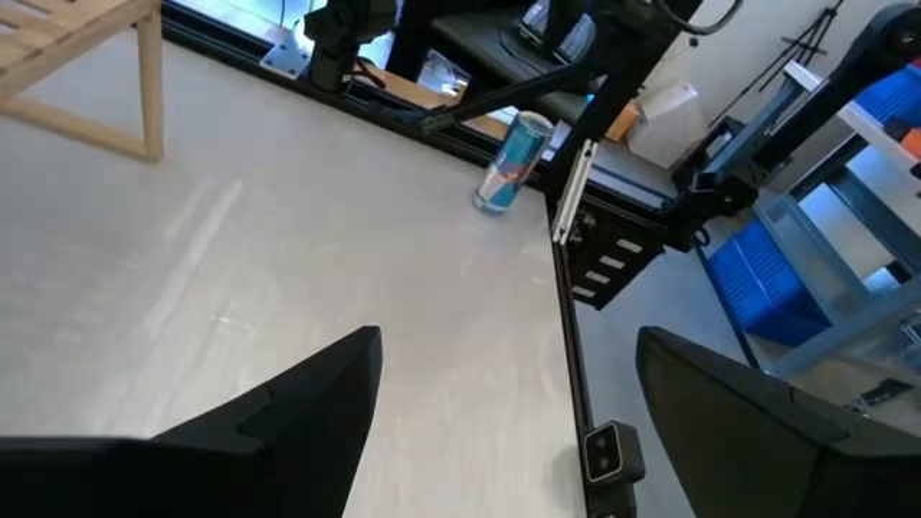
What's the biggest dimension of the can seen at column 528, row 134?
Options: 3 cm | 14 cm | 1 cm | 7 cm
14 cm
the can seen at column 528, row 134, width
Options: 5 cm | 9 cm
5 cm
Find the depth of the can seen at column 528, row 134.
Options: 55 cm | 81 cm
55 cm
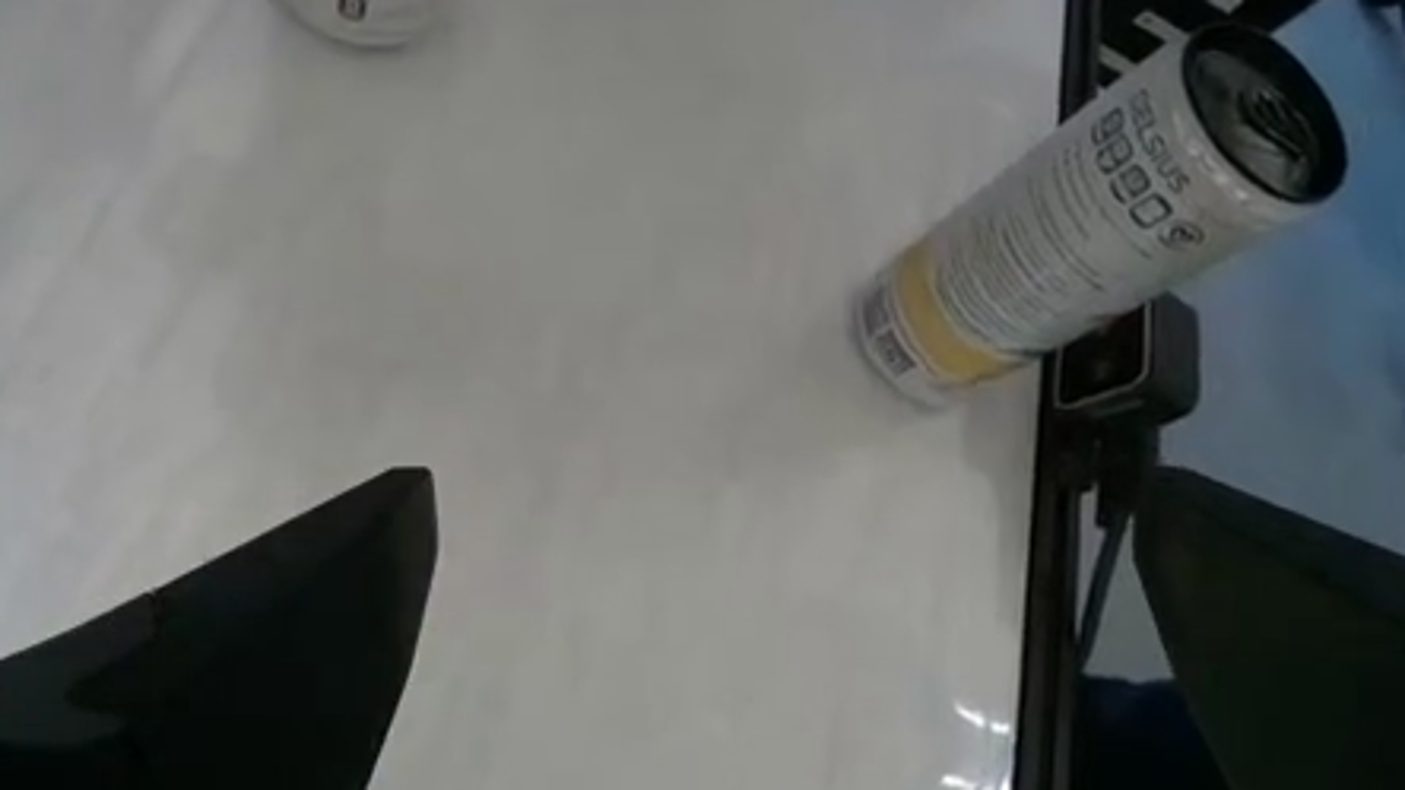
What's the biggest dimension of the slim white canned beverage seen at column 1197, row 160?
Options: 29 cm | 16 cm
16 cm
the slim white canned beverage seen at column 1197, row 160, width
Options: 20 cm | 38 cm | 5 cm | 10 cm
5 cm
Find the depth of the slim white canned beverage seen at column 1197, row 160.
Options: 25 cm | 6 cm | 12 cm
25 cm
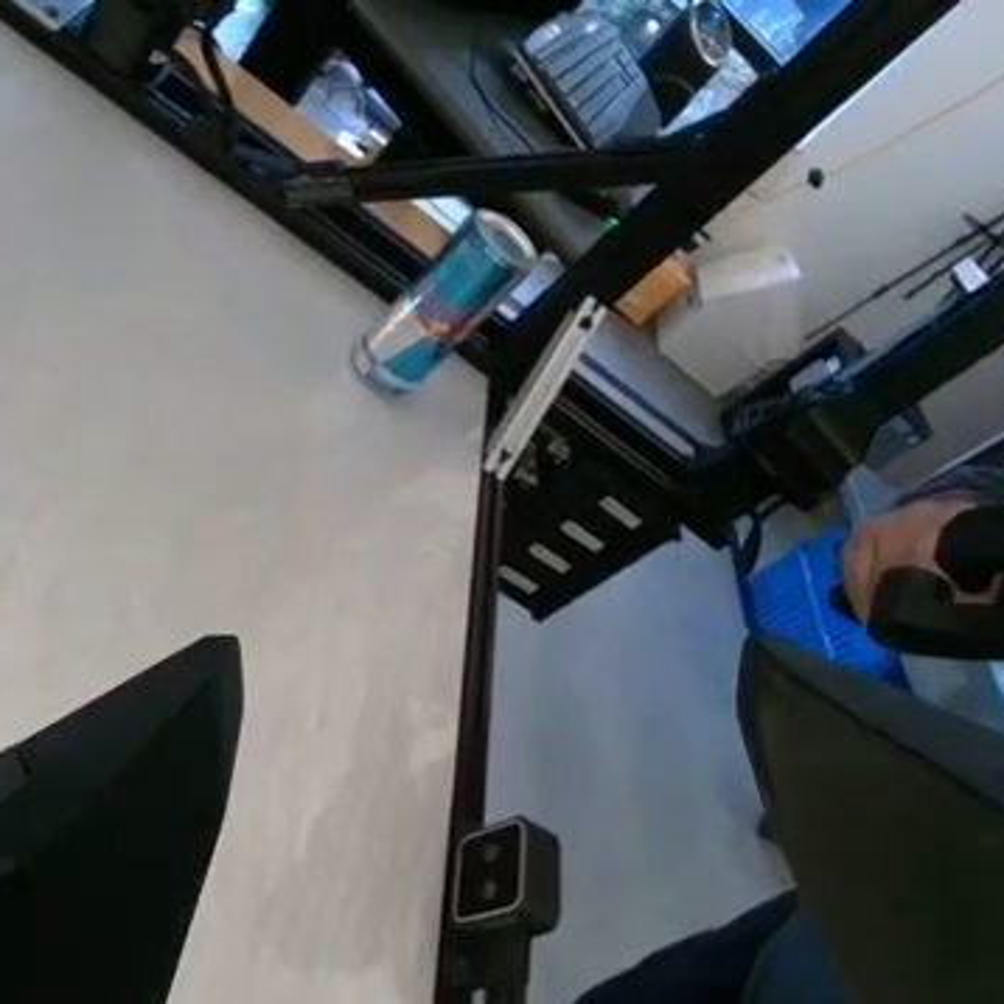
Find the depth of the can seen at column 486, row 262.
Options: 56 cm | 18 cm | 32 cm
56 cm
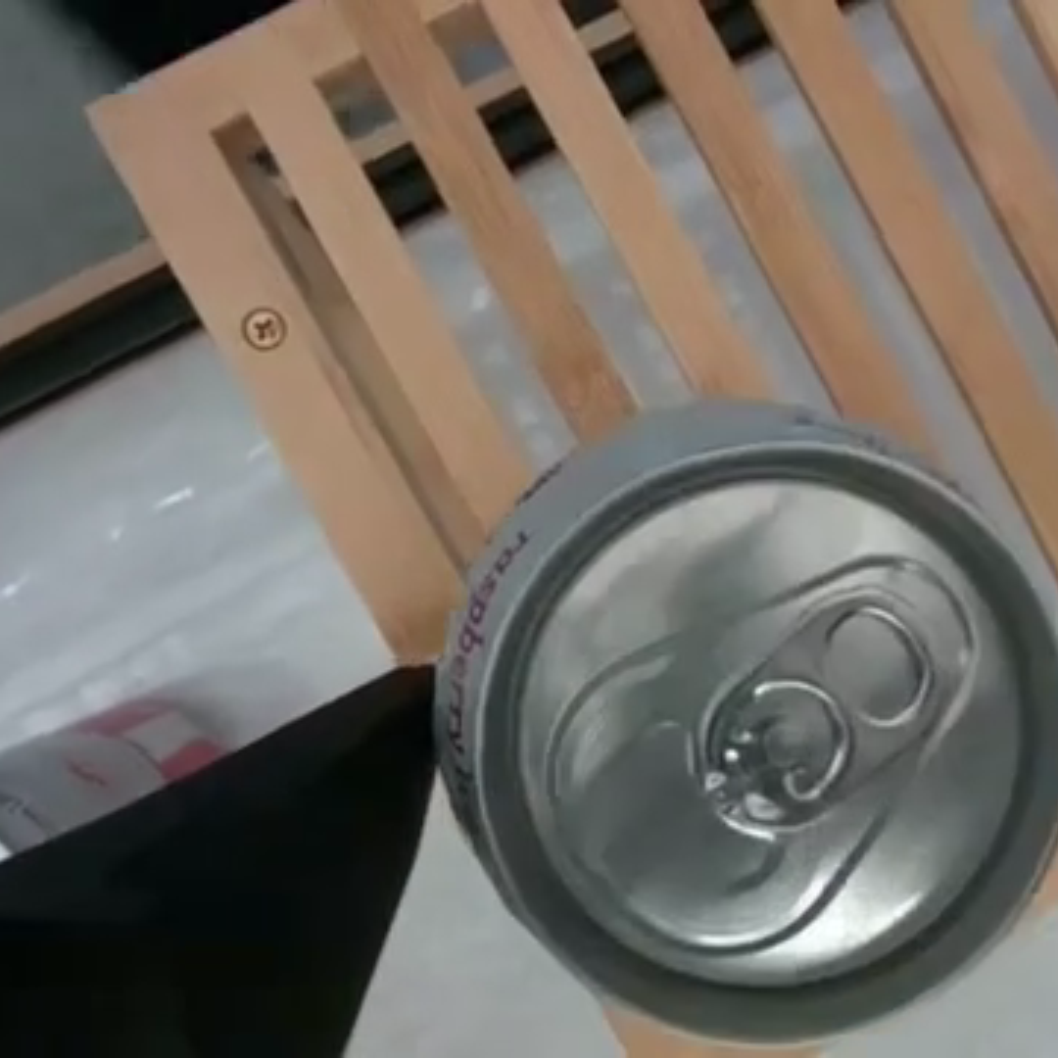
Find the depth of the round silver can seen at column 756, row 703.
Options: 6 cm | 8 cm | 4 cm
8 cm
